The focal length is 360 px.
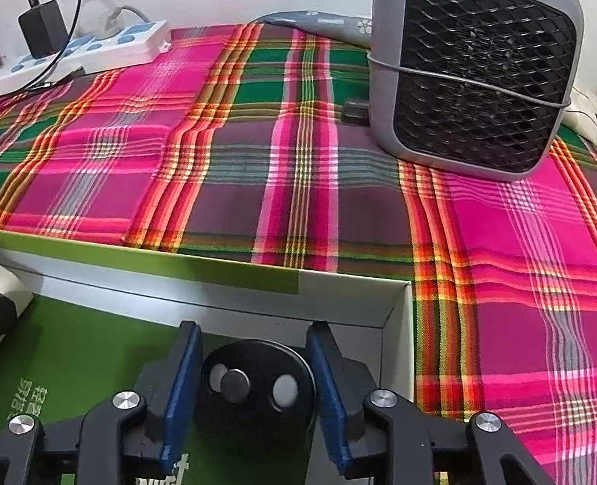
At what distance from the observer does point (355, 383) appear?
8.7cm

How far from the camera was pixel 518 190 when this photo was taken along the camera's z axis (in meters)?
0.198

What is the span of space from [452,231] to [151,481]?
175 millimetres

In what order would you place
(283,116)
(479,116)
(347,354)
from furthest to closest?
(283,116), (479,116), (347,354)

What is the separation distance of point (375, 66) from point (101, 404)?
0.604 ft

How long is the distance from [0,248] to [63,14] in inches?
17.52

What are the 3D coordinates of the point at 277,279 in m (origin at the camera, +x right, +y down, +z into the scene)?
(-0.007, 0.012, 0.120)

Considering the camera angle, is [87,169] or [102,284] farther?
[87,169]

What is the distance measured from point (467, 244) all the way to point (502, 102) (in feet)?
0.248

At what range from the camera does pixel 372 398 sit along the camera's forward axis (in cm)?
8.1

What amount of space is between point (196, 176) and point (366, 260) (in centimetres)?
10.6

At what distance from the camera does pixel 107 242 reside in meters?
0.167

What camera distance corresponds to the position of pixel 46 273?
0.472 feet

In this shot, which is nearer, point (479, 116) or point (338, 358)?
point (338, 358)

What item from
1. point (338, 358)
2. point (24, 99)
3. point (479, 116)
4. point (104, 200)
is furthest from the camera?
point (24, 99)

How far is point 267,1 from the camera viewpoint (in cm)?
35.8

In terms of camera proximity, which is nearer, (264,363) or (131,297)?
(264,363)

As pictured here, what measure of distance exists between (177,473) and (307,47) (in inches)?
13.94

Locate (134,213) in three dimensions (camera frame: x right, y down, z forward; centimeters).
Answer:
(-8.8, -1.6, 17.8)

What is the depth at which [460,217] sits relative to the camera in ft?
0.590

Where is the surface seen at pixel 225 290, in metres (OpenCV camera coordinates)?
(-0.027, 0.018, 0.130)

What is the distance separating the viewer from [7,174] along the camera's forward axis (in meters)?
0.200

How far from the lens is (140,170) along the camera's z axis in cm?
20.0
